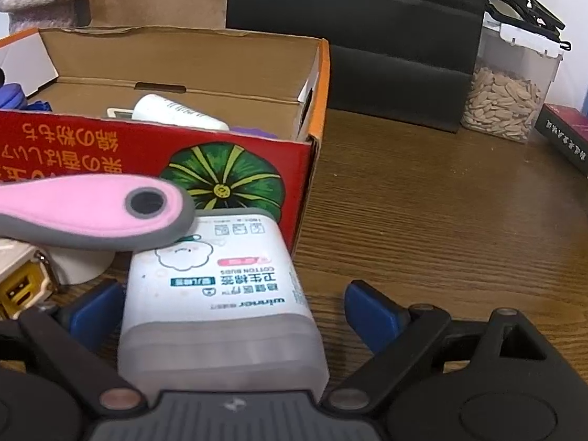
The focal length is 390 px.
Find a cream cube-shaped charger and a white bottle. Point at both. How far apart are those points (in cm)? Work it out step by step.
Cream cube-shaped charger: pixel (3, 276), depth ≈ 13.8 cm
White bottle: pixel (216, 307), depth ≈ 11.9 cm
Gap in the image plane ≈ 9.0 cm
Depth gap = 13.8 − 11.9 = 1.9 cm
Straight-line distance = √(gap in the image plane² + depth gap²) = √(9.0² + 1.9²) = 9.2 cm
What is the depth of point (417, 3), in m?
0.305
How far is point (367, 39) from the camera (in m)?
0.337
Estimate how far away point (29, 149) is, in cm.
18.8
